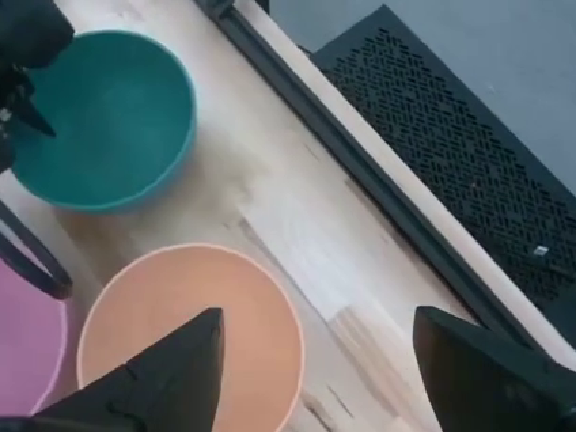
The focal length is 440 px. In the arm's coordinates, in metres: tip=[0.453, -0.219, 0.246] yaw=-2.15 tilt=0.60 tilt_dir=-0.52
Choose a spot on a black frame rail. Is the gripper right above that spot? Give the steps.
Black frame rail: pixel (386, 204)
Going straight down, the gripper lands at: (306, 343)
Error right in the image: about 0.070 m
Error up in the image: about 0.116 m
Image right, in the arm's axes = (cos(yaw), sin(yaw)) = (cos(-2.15), sin(-2.15)) = (-0.547, -0.837)
Image up, in the arm's axes = (-sin(yaw), cos(yaw)) = (0.837, -0.547)
Move = error right * image right + error up * image up = 0.070 * (-0.547, -0.837) + 0.116 * (0.837, -0.547) = (0.059, -0.122) m
Goal = tip + move = (0.453, -0.219) + (0.059, -0.122) = (0.512, -0.341) m
Length of the move = sqrt(0.059^2 + (-0.122)^2) = 0.136 m
Lined up (within 0.02 m)? 0.136 >= 0.02, so no
